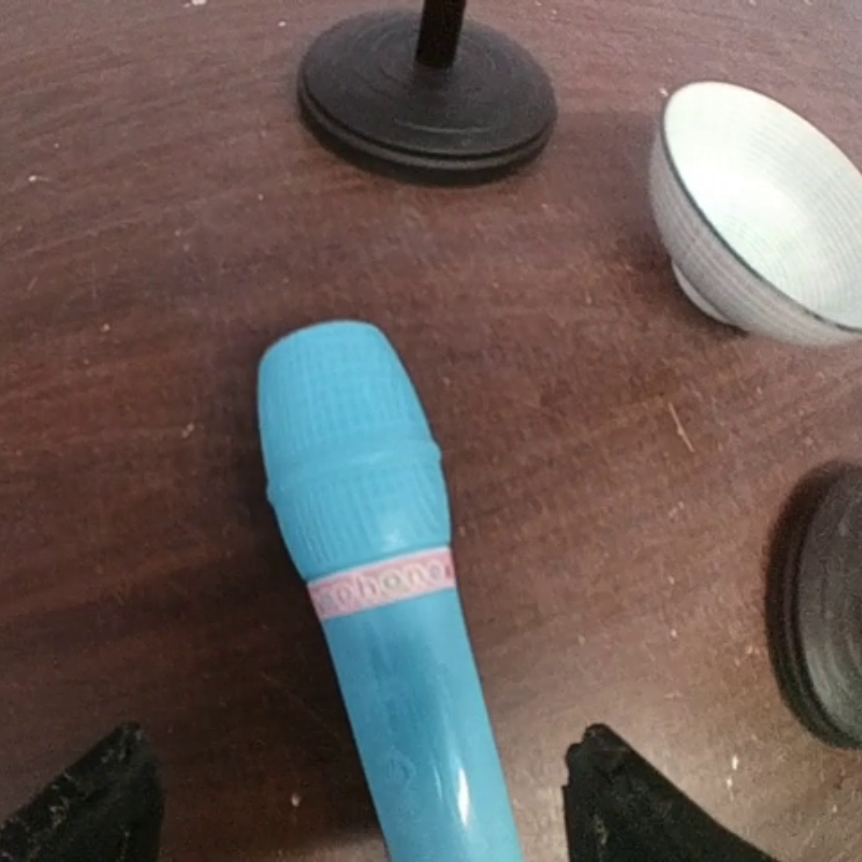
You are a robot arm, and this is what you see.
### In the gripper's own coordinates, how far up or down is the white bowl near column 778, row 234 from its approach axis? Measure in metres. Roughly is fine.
It's 0.09 m up.

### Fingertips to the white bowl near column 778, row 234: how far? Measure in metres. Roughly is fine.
It's 0.25 m.

